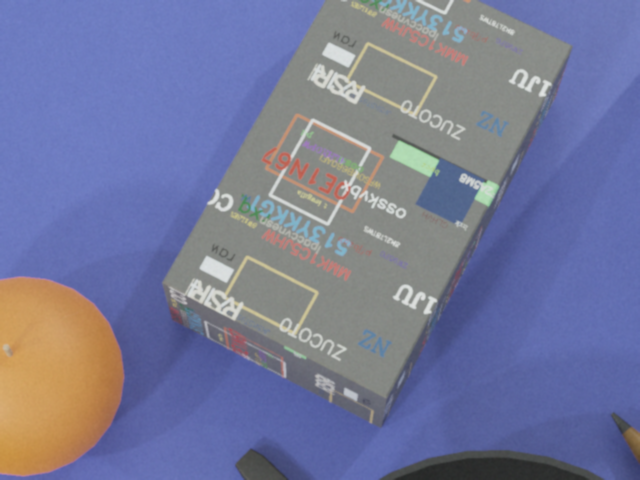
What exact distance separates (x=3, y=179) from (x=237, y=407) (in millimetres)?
148

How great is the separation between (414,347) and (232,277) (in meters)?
0.079

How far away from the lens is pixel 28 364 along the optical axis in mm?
725

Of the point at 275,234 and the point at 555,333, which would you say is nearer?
the point at 275,234

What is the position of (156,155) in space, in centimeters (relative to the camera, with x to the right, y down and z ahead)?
(-7.3, -3.8, 83.1)

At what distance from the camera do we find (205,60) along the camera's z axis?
845 mm

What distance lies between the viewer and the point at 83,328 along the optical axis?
0.741 m

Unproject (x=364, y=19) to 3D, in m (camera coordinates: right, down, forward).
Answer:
(0.019, -0.094, 0.787)

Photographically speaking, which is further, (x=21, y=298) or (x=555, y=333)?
(x=555, y=333)

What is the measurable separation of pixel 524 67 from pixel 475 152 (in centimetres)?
4.4

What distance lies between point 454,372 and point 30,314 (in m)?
0.188

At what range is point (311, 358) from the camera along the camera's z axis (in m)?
0.742

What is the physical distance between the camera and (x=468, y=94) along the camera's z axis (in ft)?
2.548

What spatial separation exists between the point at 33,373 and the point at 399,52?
0.204 meters

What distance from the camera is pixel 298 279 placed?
0.752 metres

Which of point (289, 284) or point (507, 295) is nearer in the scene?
point (289, 284)

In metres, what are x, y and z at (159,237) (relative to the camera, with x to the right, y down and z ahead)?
(-0.071, -0.001, 0.820)

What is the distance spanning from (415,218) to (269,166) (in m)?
0.064

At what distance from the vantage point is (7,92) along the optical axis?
840 mm

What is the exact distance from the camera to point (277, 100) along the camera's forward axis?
77.5cm

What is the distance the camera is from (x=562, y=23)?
85.2cm
